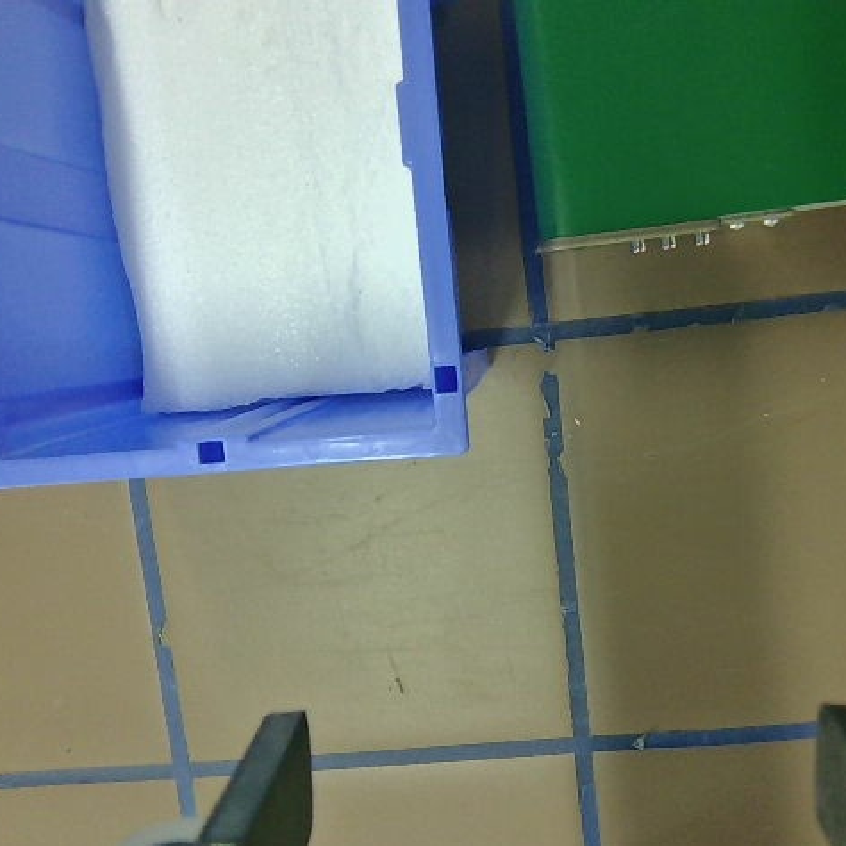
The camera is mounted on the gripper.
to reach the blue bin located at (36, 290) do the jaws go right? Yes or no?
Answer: No
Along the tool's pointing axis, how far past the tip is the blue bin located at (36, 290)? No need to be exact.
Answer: The approach depth from the fingertips to the blue bin located at (36, 290) is about 21cm.
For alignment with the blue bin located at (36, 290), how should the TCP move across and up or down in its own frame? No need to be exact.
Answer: To line the gripper up with the blue bin located at (36, 290) in its own frame, it should move 21cm to the left and 10cm up.
